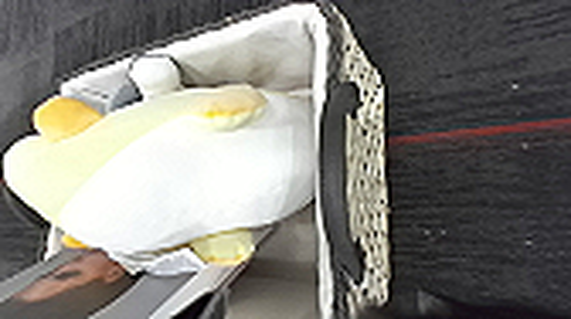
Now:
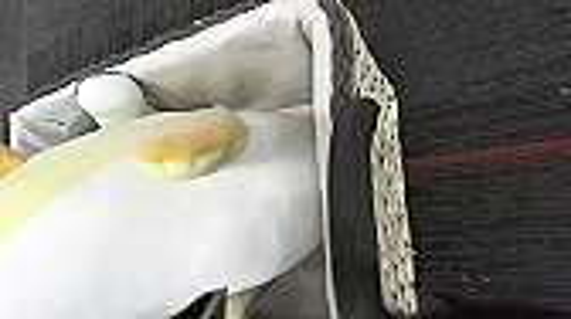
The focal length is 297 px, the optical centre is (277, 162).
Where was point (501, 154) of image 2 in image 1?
[462, 135]
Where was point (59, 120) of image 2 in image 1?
[103, 93]
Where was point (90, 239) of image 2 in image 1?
[156, 169]
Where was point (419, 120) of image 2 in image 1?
[401, 105]
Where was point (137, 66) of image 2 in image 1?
[177, 50]
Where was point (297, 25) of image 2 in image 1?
[304, 25]
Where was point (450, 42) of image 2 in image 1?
[429, 42]
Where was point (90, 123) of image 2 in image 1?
[134, 95]
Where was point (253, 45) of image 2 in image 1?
[270, 39]
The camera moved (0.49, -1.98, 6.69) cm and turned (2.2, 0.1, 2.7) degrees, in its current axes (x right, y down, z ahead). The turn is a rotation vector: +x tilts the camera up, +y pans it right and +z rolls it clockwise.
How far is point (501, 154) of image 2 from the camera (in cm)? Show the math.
Match in image 1: (462, 135)
Lens distortion: small
Corrected for the turn = (462, 135) rotated by (-2.2, -0.1, -2.7) degrees = (459, 138)
Disparity in x = 459 − 501 = -42 px
Pixels from centre = 459 − 277 = 182 px
Depth = (focal length × move right − pixels from centre × move ahead) / disparity = (297 × 0.49 − 182 × 6.69) / (-42) = (145.53 − 1217.58) / (-42) = -1072.05 / (-42) = 25.5 cm
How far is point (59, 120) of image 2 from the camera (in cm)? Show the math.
Match in image 1: (103, 93)
Lens distortion: small
Corrected for the turn = (103, 93) rotated by (-2.2, -0.1, -2.7) degrees = (101, 113)
Disparity in x = 101 − 59 = 42 px
Pixels from centre = 101 − 277 = -176 px
Depth = (focal length × move right − pixels from centre × move ahead) / disparity = (297 × 0.49 − (-176) × 6.69) / 42 = (145.53 − (-1177.44)) / 42 = 1322.97 / 42 = 31.5 cm
